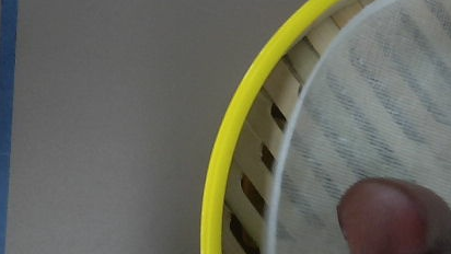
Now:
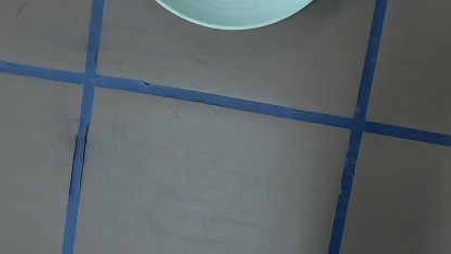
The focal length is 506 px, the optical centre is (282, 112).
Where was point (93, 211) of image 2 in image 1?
out of view
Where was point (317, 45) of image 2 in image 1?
out of view
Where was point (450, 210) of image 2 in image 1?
out of view
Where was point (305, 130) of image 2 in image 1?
out of view
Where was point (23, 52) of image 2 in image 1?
out of view
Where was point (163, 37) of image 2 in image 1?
out of view
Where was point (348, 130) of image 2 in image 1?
out of view
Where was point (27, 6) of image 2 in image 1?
out of view
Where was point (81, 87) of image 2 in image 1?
out of view
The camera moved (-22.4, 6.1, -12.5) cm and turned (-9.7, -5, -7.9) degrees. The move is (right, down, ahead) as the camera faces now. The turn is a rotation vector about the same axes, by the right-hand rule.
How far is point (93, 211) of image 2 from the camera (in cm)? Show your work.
Match in image 1: out of view, so can't triangulate
Estimated depth ≈ 46.7 cm
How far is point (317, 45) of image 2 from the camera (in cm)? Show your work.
Match in image 1: out of view, so can't triangulate
Estimated depth ≈ 43.9 cm
